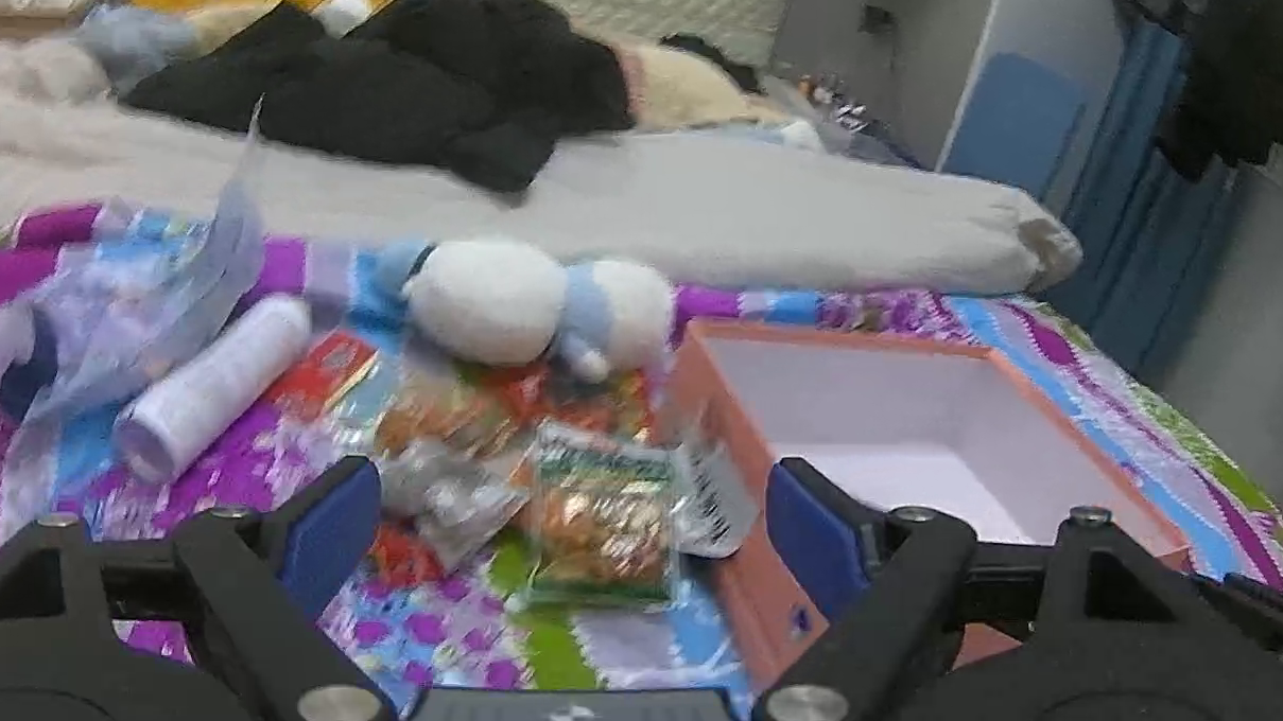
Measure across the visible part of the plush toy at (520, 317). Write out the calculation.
True size ~ 10.4 cm
Opposite edges: (512, 365), (533, 247)
Apparent size = sqrt((533 - 512)**2 + (365 - 247)**2) = 120 px
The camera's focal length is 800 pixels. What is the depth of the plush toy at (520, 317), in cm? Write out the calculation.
Distance from the camera = focal length * true size / apparent size = 800 * 10.4 / 120 = 69.3 cm
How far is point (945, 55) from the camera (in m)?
2.138
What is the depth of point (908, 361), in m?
0.692
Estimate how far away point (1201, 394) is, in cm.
205.4
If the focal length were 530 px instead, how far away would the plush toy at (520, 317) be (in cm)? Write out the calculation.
Distance from the camera = focal length * true size / apparent size = 530 * 10.4 / 120 = 45.9 cm
